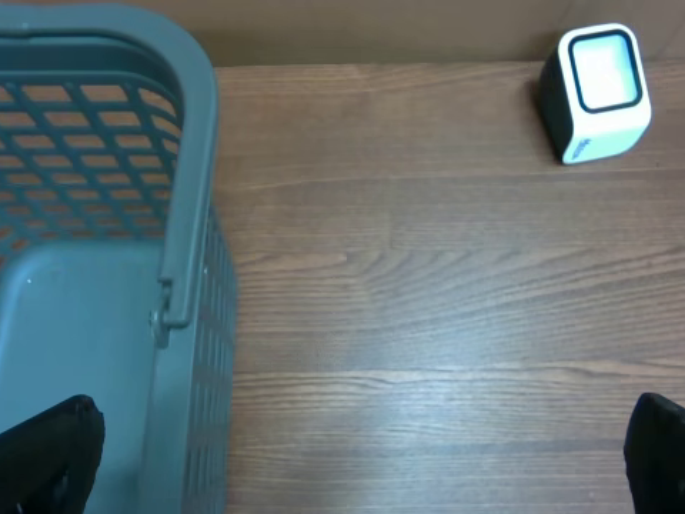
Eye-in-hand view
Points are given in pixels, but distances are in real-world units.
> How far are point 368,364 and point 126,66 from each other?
327 mm
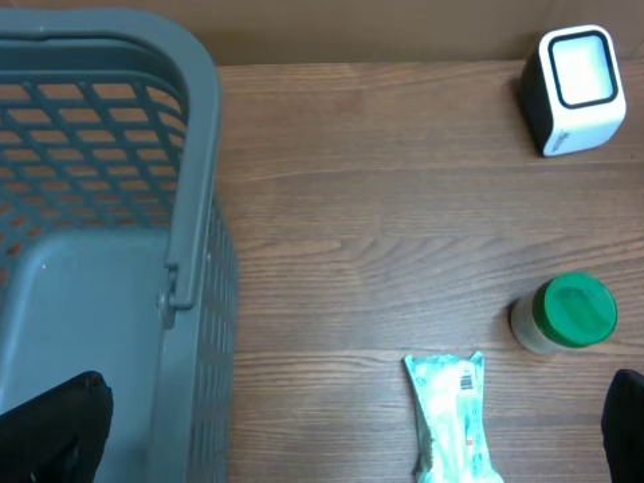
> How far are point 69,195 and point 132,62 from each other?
229 mm
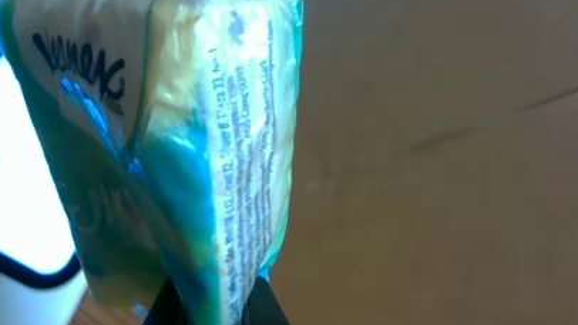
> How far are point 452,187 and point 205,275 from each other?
223 mm
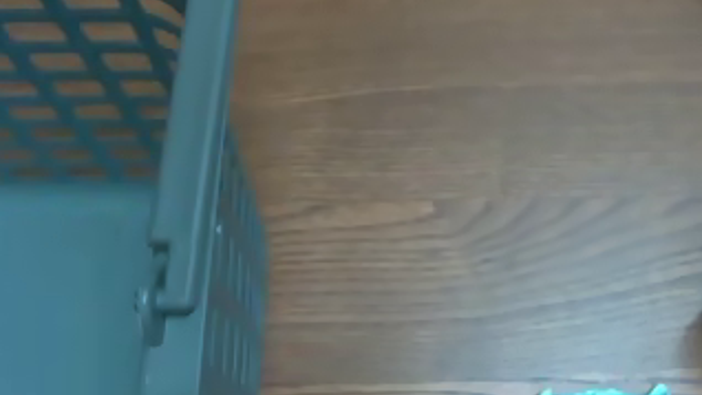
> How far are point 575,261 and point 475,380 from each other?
104 mm
